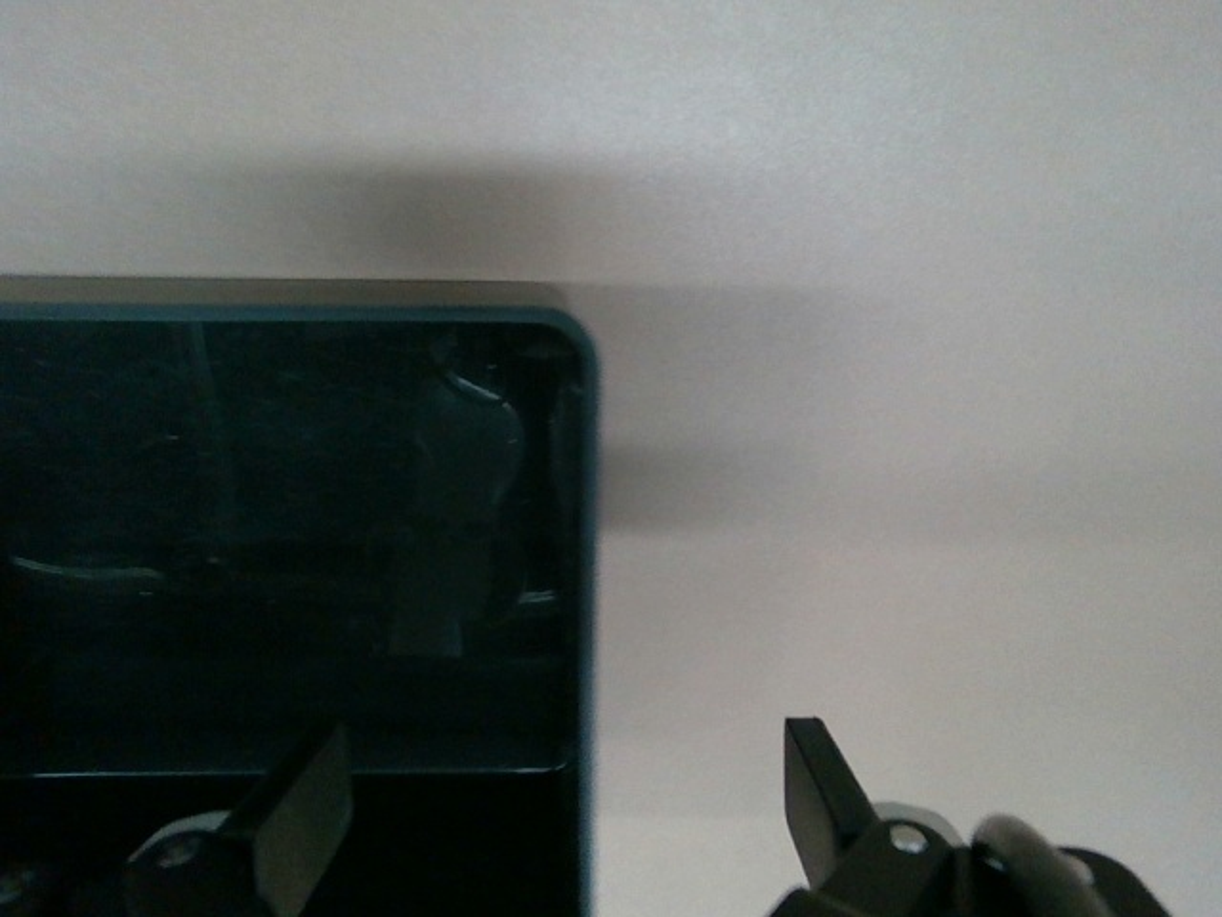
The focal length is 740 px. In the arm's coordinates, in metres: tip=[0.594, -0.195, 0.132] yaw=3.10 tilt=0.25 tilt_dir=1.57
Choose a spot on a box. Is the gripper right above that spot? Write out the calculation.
Box: at (298, 501)
Where the gripper would land: (580, 490)
Gap right in the image ≈ -0.111 m
Gap up in the image ≈ -0.003 m
Image right, in the arm's axes = (cos(yaw), sin(yaw)) = (cos(3.10), sin(3.10)) = (-0.999, 0.042)
Image up, in the arm's axes = (-sin(yaw), cos(yaw)) = (-0.042, -0.999)
Move = gap right × image right + gap up × image up = -0.111 × (-0.999, 0.042) + (-0.003) × (-0.042, -0.999) = (0.111, -0.002) m
New position = tip + move = (0.594, -0.195) + (0.111, -0.002) = (0.705, -0.197) m
Distance to move = √(0.111² + (-0.002)²) = 0.111 m
Lined up (within 0.02 m)? 0.111 ≥ 0.02, so no
